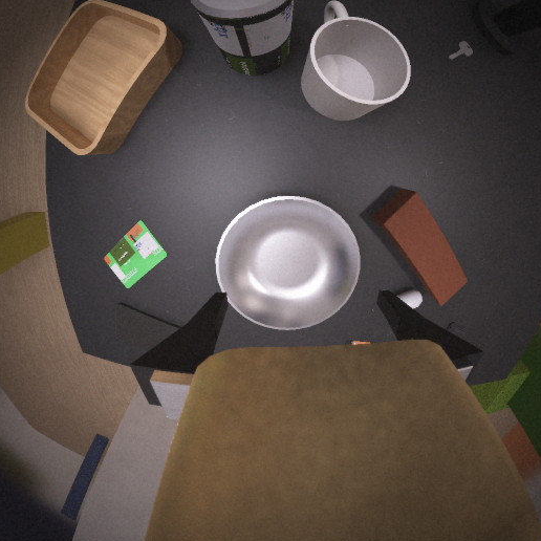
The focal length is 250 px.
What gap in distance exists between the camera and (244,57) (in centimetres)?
15.2

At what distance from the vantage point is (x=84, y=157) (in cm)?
23.1

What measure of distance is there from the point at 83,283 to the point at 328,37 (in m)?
0.42

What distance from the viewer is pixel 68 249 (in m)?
0.28

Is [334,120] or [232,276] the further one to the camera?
[232,276]

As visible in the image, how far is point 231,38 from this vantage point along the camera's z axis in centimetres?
12.0

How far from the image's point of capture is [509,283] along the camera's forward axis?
281mm

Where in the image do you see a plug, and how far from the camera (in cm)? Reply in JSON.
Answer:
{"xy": [411, 298], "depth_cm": 27.3}

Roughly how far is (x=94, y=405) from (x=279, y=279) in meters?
2.69

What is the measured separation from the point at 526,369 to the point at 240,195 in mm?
1691

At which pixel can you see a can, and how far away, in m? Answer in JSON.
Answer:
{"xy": [247, 22], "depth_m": 0.099}

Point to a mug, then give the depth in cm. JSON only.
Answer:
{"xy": [352, 66], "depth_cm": 18.7}

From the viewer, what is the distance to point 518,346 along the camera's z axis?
340 millimetres

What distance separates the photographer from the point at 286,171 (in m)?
0.24

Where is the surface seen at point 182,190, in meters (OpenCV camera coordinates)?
(-0.094, -0.086, 0.250)

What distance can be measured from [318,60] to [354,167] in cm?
12.1

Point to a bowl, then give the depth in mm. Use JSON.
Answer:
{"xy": [287, 262], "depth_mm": 277}

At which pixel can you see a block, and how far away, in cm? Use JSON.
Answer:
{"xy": [422, 244], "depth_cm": 23.2}

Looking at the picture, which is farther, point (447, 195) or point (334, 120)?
point (447, 195)

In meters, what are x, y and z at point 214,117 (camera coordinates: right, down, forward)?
(-0.057, -0.155, 0.219)

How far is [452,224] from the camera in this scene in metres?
0.25

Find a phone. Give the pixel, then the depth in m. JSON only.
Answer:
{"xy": [141, 327], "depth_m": 0.318}
